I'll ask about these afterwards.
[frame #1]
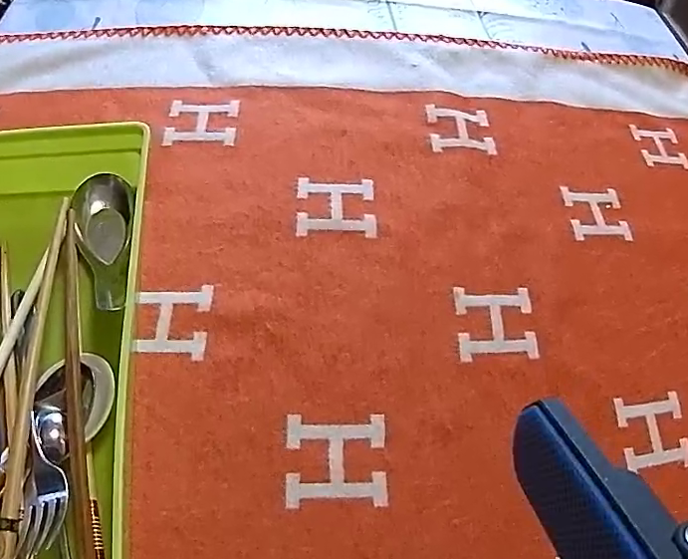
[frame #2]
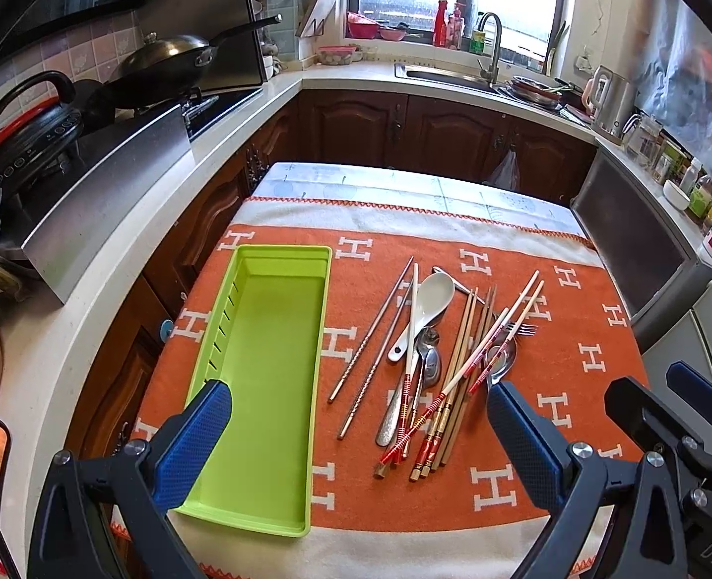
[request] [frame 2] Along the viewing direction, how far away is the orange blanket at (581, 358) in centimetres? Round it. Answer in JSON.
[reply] {"answer_cm": 32}
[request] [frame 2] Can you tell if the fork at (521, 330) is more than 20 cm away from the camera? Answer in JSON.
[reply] {"answer": true}
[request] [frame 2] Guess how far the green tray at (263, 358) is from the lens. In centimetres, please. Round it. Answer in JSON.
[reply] {"answer_cm": 31}
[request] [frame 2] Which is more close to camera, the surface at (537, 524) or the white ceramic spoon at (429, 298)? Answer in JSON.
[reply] {"answer": "surface at (537, 524)"}
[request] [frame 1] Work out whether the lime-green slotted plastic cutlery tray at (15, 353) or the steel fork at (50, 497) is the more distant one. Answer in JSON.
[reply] {"answer": "lime-green slotted plastic cutlery tray"}
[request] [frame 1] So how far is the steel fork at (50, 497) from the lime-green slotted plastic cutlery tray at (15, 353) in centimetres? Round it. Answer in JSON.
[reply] {"answer_cm": 8}
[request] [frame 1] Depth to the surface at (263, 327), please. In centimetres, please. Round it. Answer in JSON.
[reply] {"answer_cm": 31}
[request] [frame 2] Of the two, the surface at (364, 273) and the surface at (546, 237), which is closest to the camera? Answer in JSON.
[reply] {"answer": "surface at (364, 273)"}
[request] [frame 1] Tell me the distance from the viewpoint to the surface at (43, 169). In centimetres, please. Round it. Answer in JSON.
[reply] {"answer_cm": 32}
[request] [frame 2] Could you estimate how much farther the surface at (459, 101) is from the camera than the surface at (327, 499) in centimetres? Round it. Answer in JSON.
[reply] {"answer_cm": 59}
